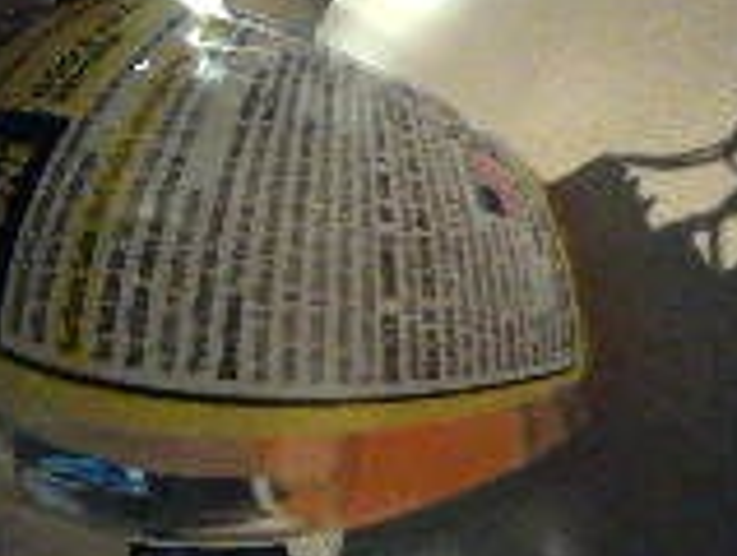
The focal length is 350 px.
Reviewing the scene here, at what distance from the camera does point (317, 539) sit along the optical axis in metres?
0.233

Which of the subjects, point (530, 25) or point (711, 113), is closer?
point (711, 113)

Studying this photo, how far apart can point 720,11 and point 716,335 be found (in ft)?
0.352

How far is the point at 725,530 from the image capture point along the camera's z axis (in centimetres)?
3.6

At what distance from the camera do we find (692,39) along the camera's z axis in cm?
6.3

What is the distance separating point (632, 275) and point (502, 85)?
0.114m

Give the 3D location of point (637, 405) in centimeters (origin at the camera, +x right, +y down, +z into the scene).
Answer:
(6.5, 3.3, 6.6)

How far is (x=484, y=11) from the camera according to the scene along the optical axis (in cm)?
17.7

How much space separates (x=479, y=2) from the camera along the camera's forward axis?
0.609ft

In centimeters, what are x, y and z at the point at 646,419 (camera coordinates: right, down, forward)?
(6.6, 3.6, 6.2)

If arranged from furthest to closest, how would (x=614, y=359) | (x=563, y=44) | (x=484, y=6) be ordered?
(x=484, y=6), (x=563, y=44), (x=614, y=359)

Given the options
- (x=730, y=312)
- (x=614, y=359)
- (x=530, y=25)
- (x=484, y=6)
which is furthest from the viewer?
(x=484, y=6)

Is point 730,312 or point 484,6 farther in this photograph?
point 484,6

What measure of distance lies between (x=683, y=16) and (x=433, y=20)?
0.211m

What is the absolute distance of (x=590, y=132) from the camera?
0.094 m

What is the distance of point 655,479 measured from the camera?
0.056 m

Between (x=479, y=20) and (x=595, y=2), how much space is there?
8.9 cm

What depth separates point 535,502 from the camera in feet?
0.284

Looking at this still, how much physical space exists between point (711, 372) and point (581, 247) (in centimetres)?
5.3

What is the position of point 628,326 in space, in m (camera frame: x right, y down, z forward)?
(0.066, 0.013, 0.073)

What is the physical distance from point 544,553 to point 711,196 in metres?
0.117

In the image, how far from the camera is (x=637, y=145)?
0.078 meters

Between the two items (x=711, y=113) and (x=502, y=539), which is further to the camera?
(x=502, y=539)
